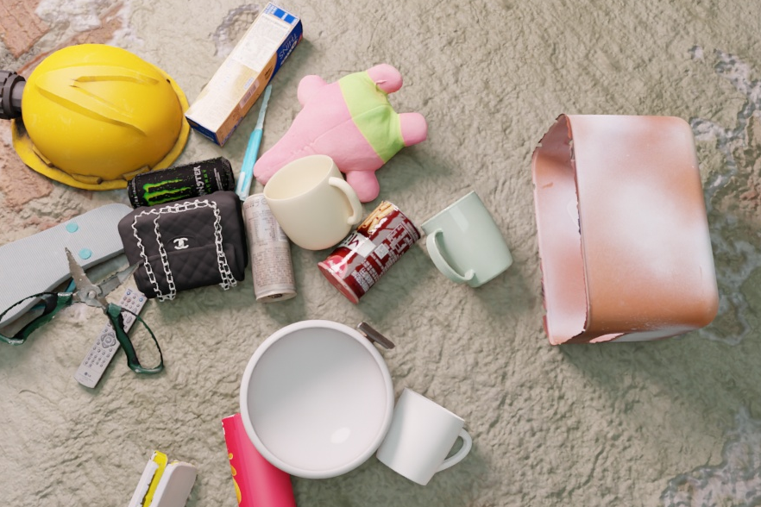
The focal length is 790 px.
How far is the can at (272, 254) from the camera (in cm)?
102.7
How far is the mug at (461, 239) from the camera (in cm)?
99.3
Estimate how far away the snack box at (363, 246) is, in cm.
101.1
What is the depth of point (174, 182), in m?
1.03
